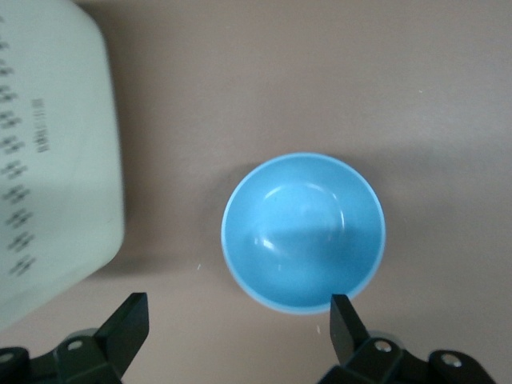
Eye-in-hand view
gripper to the blue bowl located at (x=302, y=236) move?? left right up down fwd back
(in cm) A rough figure will do. Don't use digits.
Five centimetres to the right, one centimetre up and fourteen centimetres forward.
